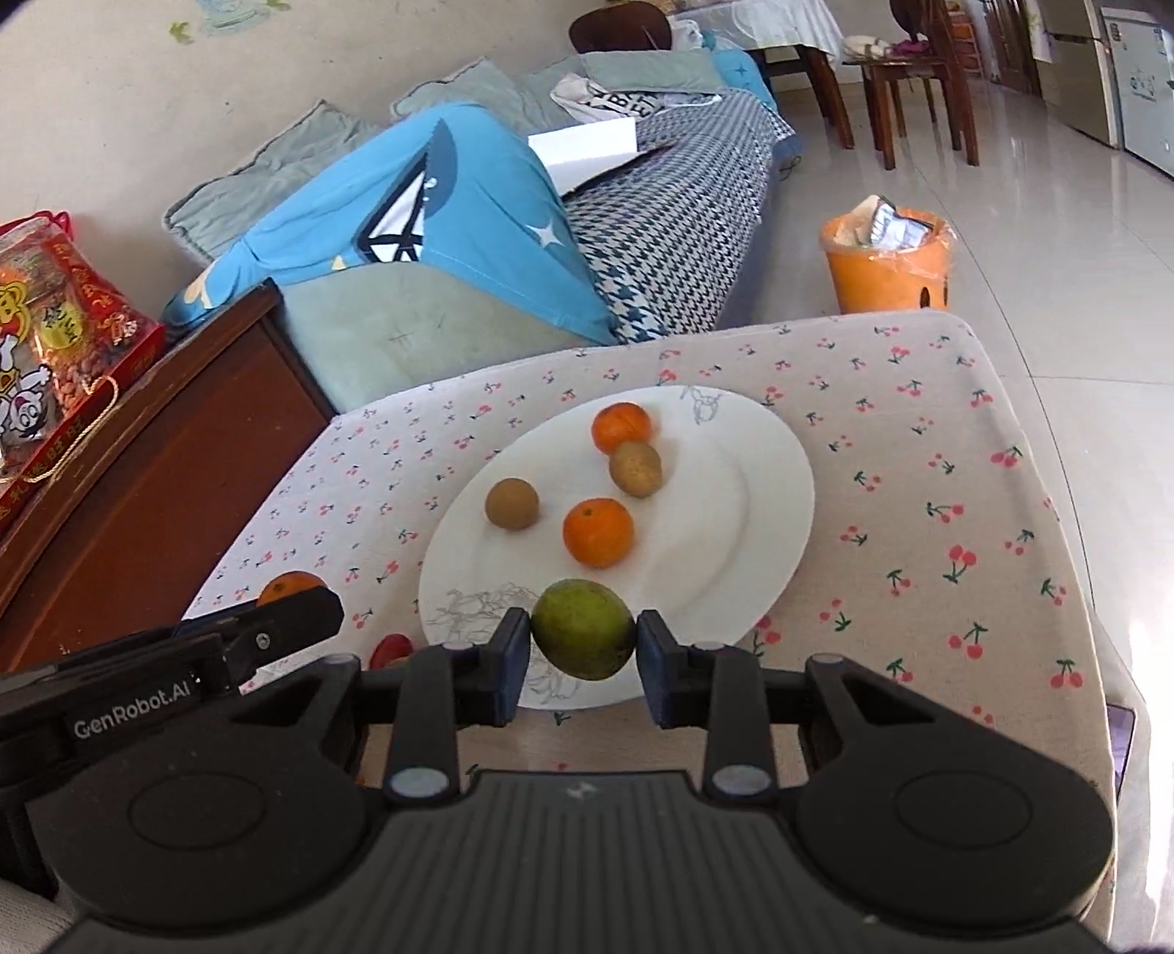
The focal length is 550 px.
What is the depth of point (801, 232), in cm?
127.3
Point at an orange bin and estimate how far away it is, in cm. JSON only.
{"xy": [870, 279], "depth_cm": 58.9}
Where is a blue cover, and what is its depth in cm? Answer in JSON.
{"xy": [446, 190], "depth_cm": 34.0}
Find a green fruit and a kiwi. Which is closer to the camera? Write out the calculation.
Green fruit: pixel (580, 624), depth ≈ 13.6 cm
Kiwi: pixel (511, 505), depth ≈ 28.5 cm
Comparison: 13.6 < 28.5
Closer to the camera: green fruit
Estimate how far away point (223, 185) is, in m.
0.603
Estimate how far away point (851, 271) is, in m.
0.606
